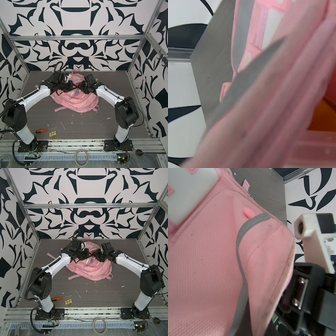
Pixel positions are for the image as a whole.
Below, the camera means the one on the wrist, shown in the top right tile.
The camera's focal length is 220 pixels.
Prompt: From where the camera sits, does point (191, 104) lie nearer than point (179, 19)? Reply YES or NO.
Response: NO

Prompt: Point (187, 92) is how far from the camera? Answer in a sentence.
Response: Measured from the camera, point (187, 92) is 784 millimeters away.

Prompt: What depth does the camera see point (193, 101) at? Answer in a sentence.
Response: Point (193, 101) sits 781 millimeters from the camera.

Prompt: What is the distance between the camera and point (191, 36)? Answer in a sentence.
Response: From the viewpoint of this photo, point (191, 36) is 717 millimeters away.

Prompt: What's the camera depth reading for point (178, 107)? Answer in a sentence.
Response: The distance between the lens and point (178, 107) is 762 millimeters.

